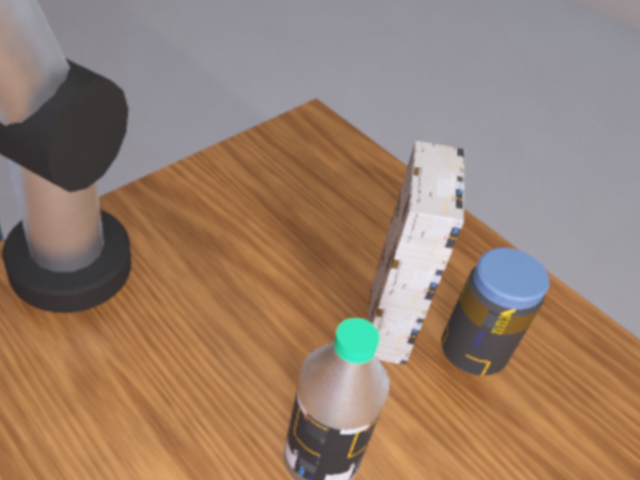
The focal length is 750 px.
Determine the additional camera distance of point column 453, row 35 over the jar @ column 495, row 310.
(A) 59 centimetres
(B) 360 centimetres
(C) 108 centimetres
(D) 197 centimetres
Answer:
D
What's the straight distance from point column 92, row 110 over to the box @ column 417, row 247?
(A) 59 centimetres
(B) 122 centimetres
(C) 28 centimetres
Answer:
C
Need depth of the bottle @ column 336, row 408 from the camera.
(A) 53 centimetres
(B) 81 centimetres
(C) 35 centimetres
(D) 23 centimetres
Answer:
A
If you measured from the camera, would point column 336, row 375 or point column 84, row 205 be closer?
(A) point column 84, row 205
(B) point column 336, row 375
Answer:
B
